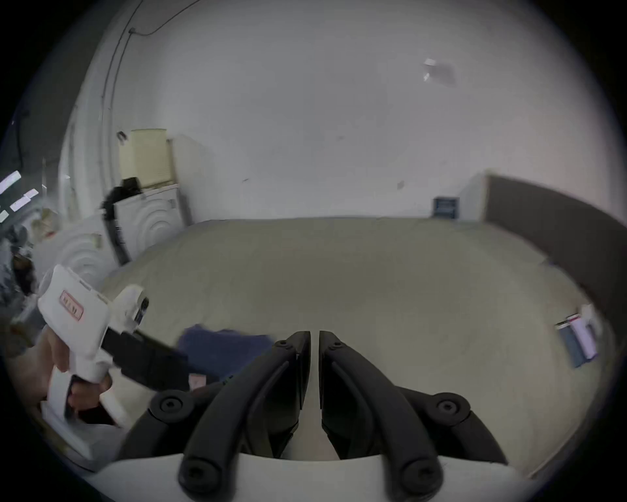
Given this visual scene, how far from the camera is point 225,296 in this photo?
0.415 m

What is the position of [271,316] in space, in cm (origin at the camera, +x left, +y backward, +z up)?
(8.6, -35.5, -13.1)

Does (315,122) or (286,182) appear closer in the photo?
(315,122)

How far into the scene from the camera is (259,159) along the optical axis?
3.422ft

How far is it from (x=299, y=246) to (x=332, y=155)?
0.621 meters

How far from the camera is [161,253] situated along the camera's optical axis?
735mm

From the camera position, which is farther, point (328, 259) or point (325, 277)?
point (328, 259)

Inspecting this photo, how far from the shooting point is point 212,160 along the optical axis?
42.99 inches

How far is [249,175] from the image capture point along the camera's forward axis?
1100 millimetres

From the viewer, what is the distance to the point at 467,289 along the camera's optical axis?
347 mm

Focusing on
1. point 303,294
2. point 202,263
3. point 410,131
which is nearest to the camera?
point 303,294

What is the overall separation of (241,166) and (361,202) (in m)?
0.808

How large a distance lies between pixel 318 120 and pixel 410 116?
0.530 m

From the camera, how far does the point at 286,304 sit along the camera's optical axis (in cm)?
38.5

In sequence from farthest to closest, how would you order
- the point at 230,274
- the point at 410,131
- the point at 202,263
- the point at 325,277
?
the point at 410,131 > the point at 202,263 > the point at 230,274 > the point at 325,277

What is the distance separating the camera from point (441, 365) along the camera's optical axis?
21.0 centimetres

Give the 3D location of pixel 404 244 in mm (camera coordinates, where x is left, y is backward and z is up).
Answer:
(-325, -616, 26)

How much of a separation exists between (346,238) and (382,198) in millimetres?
472

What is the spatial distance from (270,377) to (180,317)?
1.369 feet

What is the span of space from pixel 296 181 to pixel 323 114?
1.441ft

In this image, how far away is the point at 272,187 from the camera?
1104mm

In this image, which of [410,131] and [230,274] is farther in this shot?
[410,131]

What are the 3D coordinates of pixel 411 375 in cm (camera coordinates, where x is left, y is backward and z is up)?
(-14.5, -21.0, -18.4)
